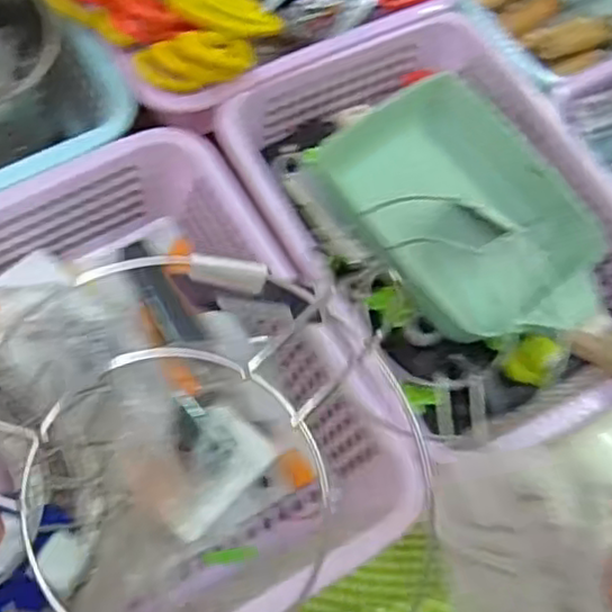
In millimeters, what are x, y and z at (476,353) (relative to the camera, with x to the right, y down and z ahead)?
(118, 35, 561)

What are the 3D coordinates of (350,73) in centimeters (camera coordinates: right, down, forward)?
(3.3, -20.1, 65.0)

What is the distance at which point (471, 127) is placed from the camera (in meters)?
0.602

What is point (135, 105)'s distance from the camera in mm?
568

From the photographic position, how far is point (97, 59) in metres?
0.574

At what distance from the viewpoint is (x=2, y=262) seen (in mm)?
534

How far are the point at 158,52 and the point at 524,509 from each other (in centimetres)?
41.4

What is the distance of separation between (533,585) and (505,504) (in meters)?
0.029

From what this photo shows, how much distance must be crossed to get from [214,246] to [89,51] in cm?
18.9

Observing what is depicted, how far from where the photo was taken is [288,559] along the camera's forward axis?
0.526 m

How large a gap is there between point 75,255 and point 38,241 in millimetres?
40

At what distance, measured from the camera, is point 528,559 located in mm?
281

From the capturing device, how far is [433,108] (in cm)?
61.8

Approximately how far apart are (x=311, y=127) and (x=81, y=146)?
0.201 m

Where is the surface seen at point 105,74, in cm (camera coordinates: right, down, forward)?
(-16.4, -18.6, 57.4)

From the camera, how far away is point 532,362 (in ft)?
1.815

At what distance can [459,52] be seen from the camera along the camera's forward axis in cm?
65.3
